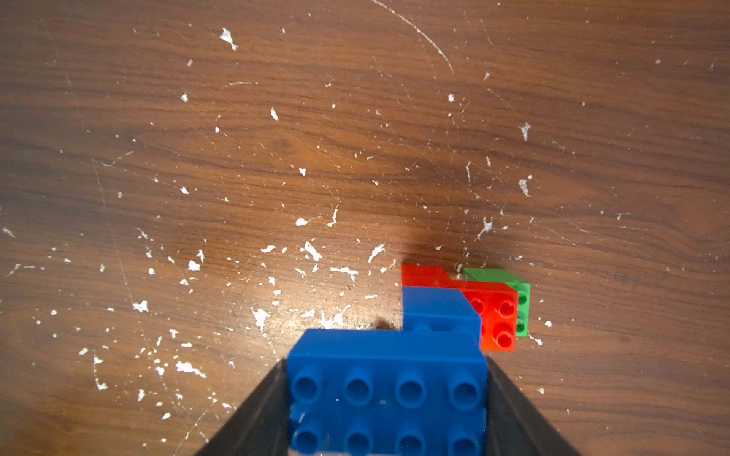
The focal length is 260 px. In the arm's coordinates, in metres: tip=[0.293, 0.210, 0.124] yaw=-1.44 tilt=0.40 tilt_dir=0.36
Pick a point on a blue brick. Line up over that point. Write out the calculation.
Blue brick: at (389, 391)
Going straight down, the gripper lands at: (379, 375)
Offset right in the picture ≈ 0.005 m
Offset up in the picture ≈ 0.004 m
Picture right, in the arm's axes = (cos(yaw), sin(yaw)) = (cos(-1.44), sin(-1.44)) = (0.130, -0.991)
Picture up, in the arm's axes = (-sin(yaw), cos(yaw)) = (0.991, 0.130)
Move = offset right · picture right + offset up · picture up = 0.005 · (0.130, -0.991) + 0.004 · (0.991, 0.130) = (0.005, -0.004) m
Goal = tip + move = (0.293, 0.210) + (0.005, -0.004) = (0.298, 0.206) m
Length of the move = √(0.005² + (-0.004)²) = 0.006 m
Lined up already (within 0.02 m)? 0.006 < 0.02, so yes
